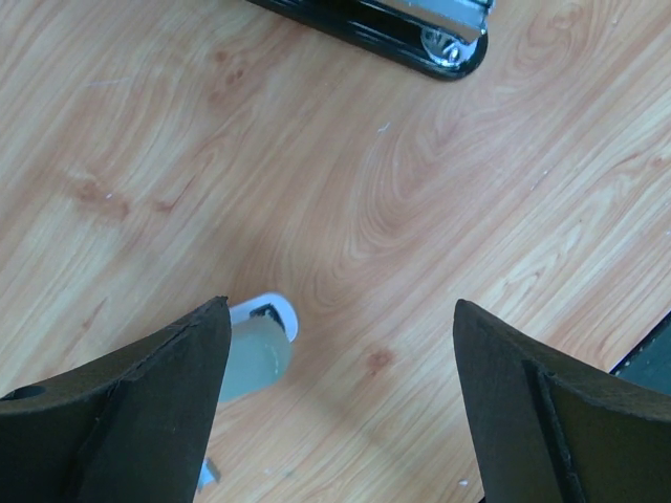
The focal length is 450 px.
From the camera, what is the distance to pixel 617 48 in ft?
0.74

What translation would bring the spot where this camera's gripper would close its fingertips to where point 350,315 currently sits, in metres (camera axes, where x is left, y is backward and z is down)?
(-0.007, -0.100, 0.016)

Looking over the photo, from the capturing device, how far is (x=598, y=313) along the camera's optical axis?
0.848 feet

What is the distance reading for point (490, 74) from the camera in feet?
0.74

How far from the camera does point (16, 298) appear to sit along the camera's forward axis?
0.23 meters

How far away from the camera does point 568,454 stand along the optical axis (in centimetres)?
7.3

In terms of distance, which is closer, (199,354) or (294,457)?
(199,354)

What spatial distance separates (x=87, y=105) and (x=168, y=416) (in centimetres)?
18.0

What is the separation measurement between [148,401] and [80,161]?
178 millimetres

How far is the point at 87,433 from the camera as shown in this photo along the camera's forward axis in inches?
2.59

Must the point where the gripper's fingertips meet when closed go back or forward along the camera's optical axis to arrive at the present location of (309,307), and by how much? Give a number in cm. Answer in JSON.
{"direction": "forward", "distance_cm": 9.7}

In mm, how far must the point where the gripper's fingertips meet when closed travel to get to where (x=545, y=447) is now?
79

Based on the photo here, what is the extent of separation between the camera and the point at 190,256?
0.775ft

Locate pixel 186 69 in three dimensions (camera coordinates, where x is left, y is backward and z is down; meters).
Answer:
(0.071, -0.217, -0.087)

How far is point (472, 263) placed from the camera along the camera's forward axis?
0.25m

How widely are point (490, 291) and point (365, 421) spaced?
10.4 cm

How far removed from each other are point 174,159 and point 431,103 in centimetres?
13.1

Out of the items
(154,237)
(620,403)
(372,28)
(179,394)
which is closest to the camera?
(620,403)

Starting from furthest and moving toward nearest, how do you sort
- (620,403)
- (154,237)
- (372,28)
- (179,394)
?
(154,237), (372,28), (179,394), (620,403)

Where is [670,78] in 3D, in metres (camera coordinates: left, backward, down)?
(-0.175, -0.232, -0.091)

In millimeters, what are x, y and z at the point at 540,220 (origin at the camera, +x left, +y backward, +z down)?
(-112, -244, -17)

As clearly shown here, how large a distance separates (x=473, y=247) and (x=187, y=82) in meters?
0.17

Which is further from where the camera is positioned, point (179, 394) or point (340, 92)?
point (340, 92)

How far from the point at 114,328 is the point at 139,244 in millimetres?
48

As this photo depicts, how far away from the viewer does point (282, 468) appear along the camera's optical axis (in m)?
0.27

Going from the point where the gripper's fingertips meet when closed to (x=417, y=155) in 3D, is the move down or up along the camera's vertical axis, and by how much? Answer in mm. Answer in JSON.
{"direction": "up", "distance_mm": 68}

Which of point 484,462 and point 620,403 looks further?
point 484,462
